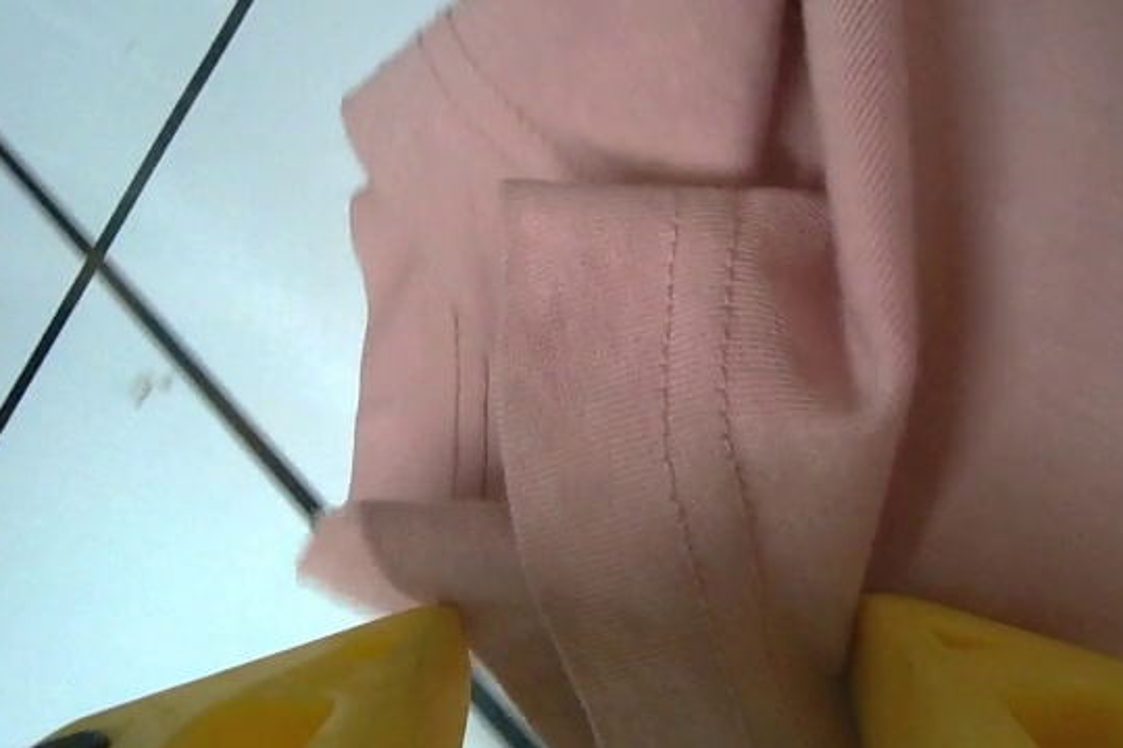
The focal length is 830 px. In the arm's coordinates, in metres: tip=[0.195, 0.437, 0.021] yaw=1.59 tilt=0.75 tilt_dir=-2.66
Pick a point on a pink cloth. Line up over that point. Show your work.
Pink cloth: pixel (888, 292)
Going straight down, the gripper lands at: (659, 645)
Gap right in the picture ≈ 0.029 m
Gap up in the picture ≈ 0.035 m
Picture right, in the arm's axes = (cos(yaw), sin(yaw)) = (cos(1.59), sin(1.59)) = (-0.019, 1.000)
Picture up, in the arm's axes = (-sin(yaw), cos(yaw)) = (-1.000, -0.019)
Move = gap right · picture right + gap up · picture up = 0.029 · (-0.019, 1.000) + 0.035 · (-1.000, -0.019) = (-0.036, 0.028) m
New position = tip + move = (0.195, 0.437) + (-0.036, 0.028) = (0.159, 0.465) m
Length of the move = √((-0.036)² + 0.028²) = 0.046 m
Lined up already (within 0.02 m)? 0.046 ≥ 0.02, so no
